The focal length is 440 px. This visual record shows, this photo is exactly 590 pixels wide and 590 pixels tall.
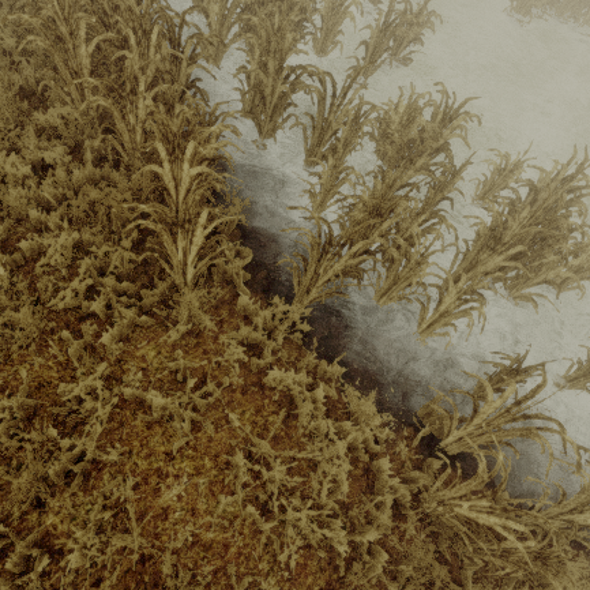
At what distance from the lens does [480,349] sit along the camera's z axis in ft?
19.1

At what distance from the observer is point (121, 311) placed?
4.68 m

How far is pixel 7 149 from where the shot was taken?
5.38 meters

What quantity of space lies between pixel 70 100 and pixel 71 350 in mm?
2964

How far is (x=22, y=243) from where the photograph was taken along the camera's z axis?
190 inches

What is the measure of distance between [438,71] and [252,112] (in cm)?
528

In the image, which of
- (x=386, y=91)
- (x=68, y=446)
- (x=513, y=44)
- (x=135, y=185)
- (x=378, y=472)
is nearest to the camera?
(x=68, y=446)

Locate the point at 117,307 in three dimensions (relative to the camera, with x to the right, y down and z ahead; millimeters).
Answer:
(-1809, 94, 4679)

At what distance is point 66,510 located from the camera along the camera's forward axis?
13.7 feet

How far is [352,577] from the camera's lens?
4.09 m

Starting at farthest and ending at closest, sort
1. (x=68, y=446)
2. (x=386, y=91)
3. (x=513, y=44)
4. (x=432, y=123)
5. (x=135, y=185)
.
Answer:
1. (x=513, y=44)
2. (x=386, y=91)
3. (x=432, y=123)
4. (x=135, y=185)
5. (x=68, y=446)

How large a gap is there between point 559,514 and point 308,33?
25.7ft

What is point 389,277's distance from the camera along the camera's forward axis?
16.9ft

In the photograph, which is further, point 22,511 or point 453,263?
point 453,263

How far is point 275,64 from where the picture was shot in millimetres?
5506

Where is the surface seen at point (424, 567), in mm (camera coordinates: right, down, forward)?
(1231, 2514, 4290)

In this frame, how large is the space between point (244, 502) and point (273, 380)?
1144 millimetres

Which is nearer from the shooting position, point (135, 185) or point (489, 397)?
point (489, 397)

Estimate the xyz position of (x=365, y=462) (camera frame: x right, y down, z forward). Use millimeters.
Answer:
(772, 1743, 4791)

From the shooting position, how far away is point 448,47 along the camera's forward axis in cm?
942

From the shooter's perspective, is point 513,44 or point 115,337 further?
point 513,44

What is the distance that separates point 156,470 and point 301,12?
704 centimetres

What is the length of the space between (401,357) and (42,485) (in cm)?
384
